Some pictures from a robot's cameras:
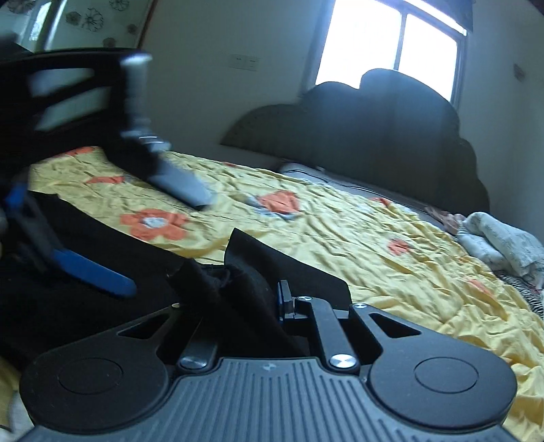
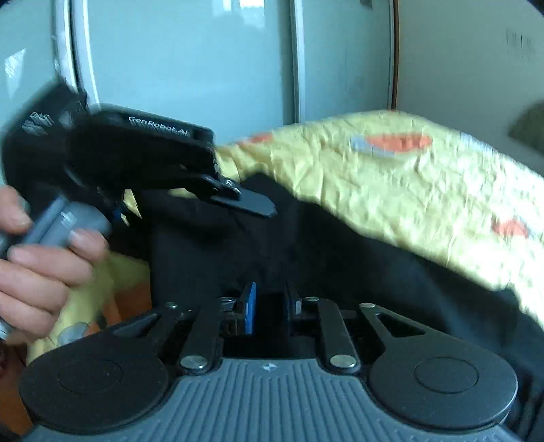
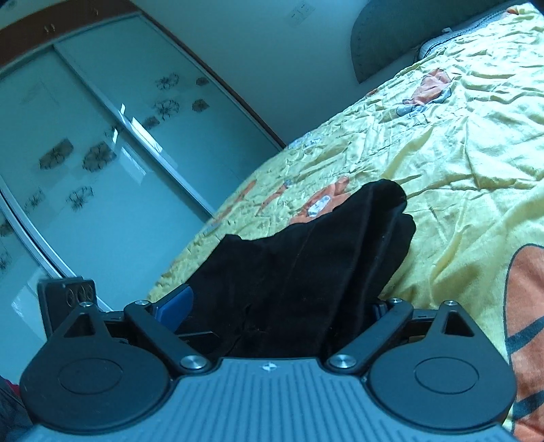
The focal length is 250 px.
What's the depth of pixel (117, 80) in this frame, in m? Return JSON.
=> {"answer_m": 1.14}
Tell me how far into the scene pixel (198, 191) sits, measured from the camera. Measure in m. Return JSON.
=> {"answer_m": 1.29}
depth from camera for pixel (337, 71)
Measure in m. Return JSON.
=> {"answer_m": 1.23}
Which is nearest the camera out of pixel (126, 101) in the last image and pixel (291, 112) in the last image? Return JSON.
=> {"answer": "pixel (126, 101) in the last image"}
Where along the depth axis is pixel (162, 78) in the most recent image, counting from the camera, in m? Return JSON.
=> {"answer_m": 1.33}
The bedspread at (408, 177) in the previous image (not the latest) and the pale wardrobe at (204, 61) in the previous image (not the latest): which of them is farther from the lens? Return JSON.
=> {"answer": "pale wardrobe"}
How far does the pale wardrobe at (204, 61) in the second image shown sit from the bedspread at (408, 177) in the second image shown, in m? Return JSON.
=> {"answer_m": 0.73}
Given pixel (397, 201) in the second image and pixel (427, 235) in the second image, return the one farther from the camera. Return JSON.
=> {"answer": "pixel (397, 201) in the second image"}
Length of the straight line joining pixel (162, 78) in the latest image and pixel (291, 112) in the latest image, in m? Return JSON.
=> {"answer_m": 0.90}
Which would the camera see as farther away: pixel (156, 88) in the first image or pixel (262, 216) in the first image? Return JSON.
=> {"answer": "pixel (156, 88) in the first image"}
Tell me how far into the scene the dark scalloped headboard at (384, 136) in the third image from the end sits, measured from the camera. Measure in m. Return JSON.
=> {"answer_m": 1.37}
